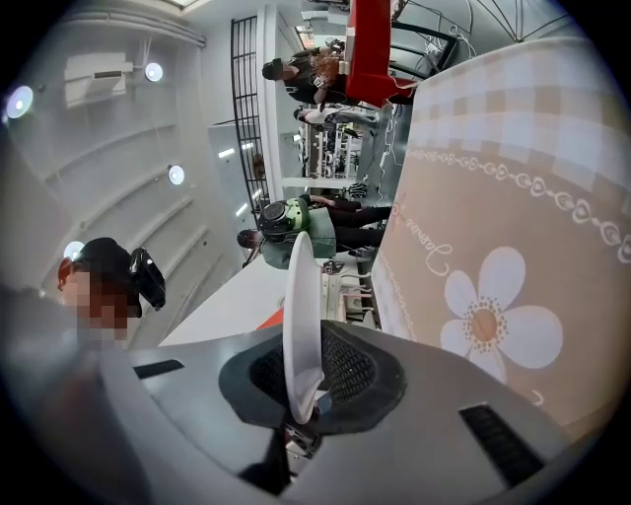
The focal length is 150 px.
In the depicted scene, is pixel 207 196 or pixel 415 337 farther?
pixel 207 196

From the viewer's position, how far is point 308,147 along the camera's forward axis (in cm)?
379.3

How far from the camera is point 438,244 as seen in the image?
211 millimetres

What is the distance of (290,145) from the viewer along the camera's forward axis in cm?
436.4

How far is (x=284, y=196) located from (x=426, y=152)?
4.961m

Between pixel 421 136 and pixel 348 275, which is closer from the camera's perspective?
pixel 421 136

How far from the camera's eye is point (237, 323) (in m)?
2.149

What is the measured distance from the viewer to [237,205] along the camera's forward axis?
6.215 meters

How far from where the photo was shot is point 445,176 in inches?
7.30

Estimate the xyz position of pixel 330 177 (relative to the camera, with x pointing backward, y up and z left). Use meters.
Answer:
(-4.277, 2.221, -0.419)

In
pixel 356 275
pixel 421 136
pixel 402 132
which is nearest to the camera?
pixel 421 136

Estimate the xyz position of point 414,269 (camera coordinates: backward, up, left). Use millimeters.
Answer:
(-278, -42, -204)

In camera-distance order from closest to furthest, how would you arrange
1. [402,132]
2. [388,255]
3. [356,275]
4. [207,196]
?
[388,255], [402,132], [356,275], [207,196]

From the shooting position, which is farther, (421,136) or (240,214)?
(240,214)

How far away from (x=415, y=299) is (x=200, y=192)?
699.4 cm

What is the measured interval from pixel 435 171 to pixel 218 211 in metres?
6.978

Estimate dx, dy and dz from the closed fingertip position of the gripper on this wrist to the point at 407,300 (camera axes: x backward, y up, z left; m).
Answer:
(-0.185, -0.059, -0.208)

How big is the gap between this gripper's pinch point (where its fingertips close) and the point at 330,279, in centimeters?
238.5

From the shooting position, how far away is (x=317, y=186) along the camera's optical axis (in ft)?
14.067

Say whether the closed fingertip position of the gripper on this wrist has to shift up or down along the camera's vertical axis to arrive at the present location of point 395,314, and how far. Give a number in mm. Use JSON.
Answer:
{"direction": "down", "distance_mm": 111}

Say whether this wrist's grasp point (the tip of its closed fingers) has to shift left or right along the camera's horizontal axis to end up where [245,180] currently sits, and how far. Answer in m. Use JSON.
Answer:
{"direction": "left", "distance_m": 2.472}

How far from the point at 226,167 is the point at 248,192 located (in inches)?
68.46

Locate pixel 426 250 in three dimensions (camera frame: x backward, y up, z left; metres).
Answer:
(-0.243, -0.001, -0.205)

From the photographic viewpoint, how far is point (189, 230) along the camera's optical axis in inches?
188.02

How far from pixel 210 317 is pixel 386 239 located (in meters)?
2.977

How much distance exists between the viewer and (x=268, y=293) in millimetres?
2609

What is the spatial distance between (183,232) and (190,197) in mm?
1387
